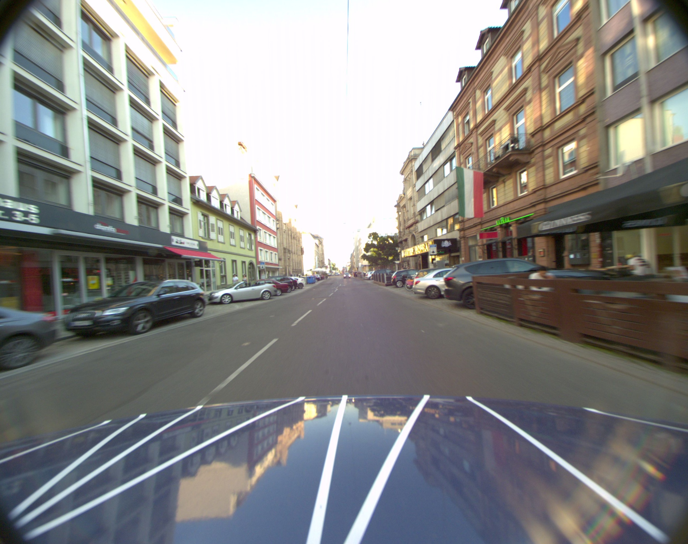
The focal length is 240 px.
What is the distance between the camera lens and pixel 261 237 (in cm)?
3577

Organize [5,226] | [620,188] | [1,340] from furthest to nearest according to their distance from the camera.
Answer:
1. [620,188]
2. [5,226]
3. [1,340]

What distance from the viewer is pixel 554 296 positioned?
15.0 ft

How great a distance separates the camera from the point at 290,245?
186 ft

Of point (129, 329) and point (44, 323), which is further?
point (129, 329)

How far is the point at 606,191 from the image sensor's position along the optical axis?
9650 millimetres

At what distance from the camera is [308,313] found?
408 inches

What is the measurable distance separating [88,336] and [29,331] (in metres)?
1.50

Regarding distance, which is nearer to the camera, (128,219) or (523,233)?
(523,233)

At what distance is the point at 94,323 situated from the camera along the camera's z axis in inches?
260

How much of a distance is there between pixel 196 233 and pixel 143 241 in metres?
7.06

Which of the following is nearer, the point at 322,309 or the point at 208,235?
the point at 322,309

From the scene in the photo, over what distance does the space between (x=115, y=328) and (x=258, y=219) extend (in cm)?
2968

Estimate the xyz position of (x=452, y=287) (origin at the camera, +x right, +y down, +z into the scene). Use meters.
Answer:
(3.75, 0.45, 8.47)

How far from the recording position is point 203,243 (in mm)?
18955

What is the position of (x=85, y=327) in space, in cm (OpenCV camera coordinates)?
(-704, 143, 654)

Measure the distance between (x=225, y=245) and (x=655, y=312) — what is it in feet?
89.4

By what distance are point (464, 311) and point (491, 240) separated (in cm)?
1283

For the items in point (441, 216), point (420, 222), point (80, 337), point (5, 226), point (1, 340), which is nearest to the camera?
point (1, 340)

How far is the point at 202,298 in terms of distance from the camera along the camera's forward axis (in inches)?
412

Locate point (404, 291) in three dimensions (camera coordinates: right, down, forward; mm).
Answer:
(4303, 1231, 17691)

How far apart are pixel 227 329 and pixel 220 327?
0.56 m

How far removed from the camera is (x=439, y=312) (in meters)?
9.27
